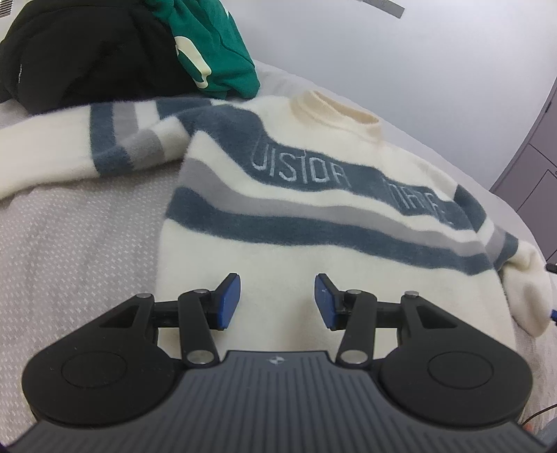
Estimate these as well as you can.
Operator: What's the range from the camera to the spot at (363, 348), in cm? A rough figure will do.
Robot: 6 cm
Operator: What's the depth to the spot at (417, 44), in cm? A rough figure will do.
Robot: 115 cm
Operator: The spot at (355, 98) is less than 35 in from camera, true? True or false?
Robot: false
